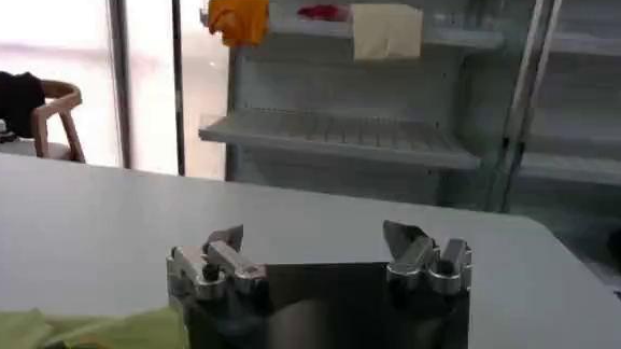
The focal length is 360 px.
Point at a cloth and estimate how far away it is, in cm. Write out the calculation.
Location: (387, 25)
Edges: (353, 32), (421, 32)
Size in the image = 421 - 353 = 68 px
Real size ≈ 19.3 cm
Depth = focal length × real size / size in the image = 360 × 19.3 / 68 = 102.2 cm
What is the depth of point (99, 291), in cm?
34.6
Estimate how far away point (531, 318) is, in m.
0.352
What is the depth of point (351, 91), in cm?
145.1
